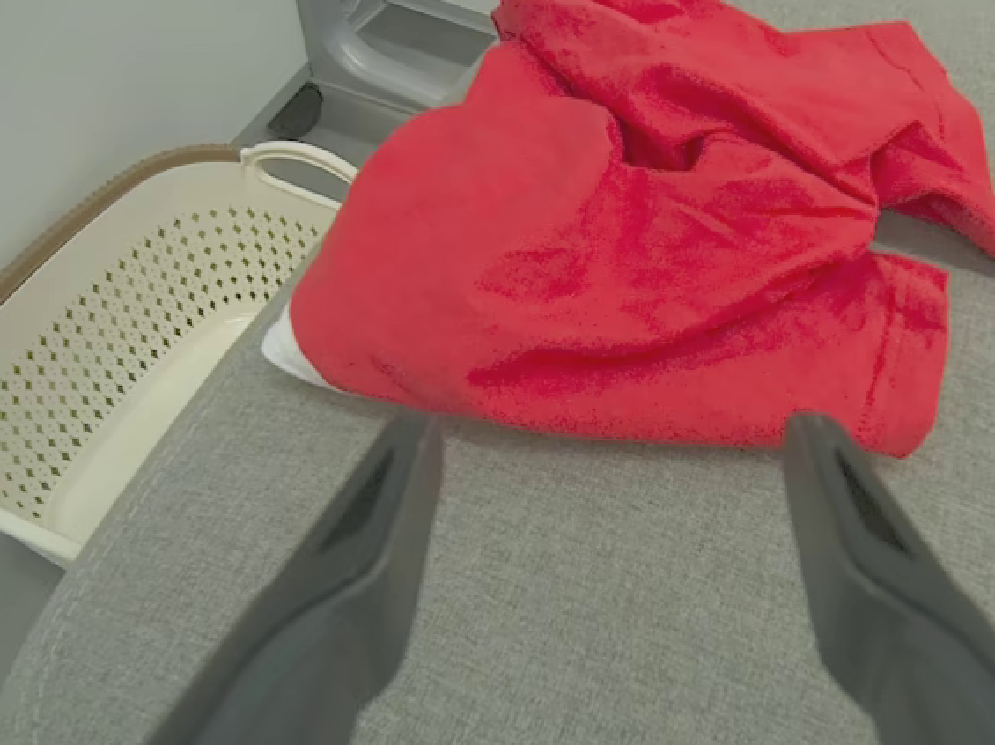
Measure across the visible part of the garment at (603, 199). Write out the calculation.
True span ≈ 17.7 cm
Edge pixels: (404, 125), (945, 328)
Span in the image = sqrt((945 - 404)^2 + (328 - 125)^2) = 578 px
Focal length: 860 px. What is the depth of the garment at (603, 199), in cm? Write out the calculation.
Distance = focal length * true span / span in the image = 860 * 17.7 / 578 = 26.3 cm
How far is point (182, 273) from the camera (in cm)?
62.9
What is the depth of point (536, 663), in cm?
21.5
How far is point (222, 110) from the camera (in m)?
0.700
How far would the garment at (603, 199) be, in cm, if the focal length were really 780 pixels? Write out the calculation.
Distance = focal length * true span / span in the image = 780 * 17.7 / 578 = 23.9 cm
